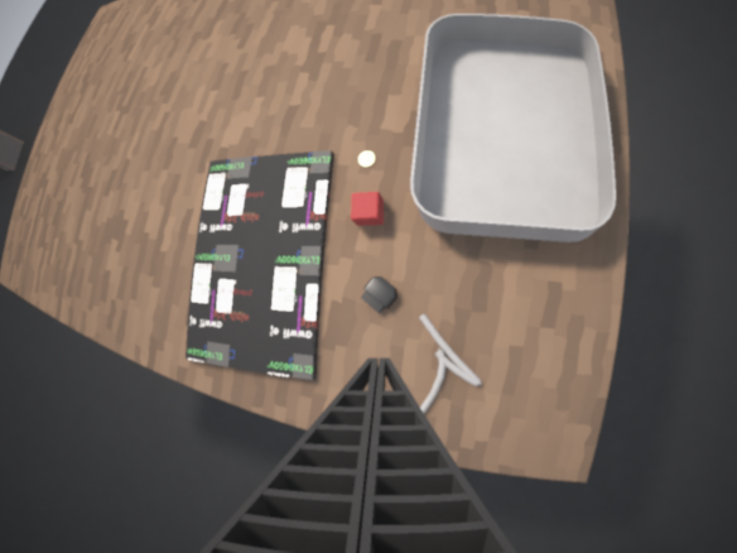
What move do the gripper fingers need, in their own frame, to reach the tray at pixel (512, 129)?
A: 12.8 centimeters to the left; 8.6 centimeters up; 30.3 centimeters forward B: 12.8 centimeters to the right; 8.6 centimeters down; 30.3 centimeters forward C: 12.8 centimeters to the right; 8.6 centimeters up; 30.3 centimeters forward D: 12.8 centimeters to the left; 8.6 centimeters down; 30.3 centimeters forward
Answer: C
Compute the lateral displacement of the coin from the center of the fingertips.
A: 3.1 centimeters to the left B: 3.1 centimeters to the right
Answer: A
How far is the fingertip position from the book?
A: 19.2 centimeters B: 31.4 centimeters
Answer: B
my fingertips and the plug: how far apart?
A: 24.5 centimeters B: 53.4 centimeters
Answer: A
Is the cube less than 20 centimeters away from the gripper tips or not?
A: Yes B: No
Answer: B
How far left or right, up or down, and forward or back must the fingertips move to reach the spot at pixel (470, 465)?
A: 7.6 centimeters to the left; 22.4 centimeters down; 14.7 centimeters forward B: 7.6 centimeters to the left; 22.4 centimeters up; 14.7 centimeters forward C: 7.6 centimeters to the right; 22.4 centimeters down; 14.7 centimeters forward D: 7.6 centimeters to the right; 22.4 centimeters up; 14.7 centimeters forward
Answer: C
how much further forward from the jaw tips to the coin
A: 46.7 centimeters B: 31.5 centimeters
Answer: B
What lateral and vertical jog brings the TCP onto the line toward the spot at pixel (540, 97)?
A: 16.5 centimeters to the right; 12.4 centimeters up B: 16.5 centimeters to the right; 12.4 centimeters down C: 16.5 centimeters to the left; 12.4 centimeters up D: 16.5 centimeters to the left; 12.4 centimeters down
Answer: A
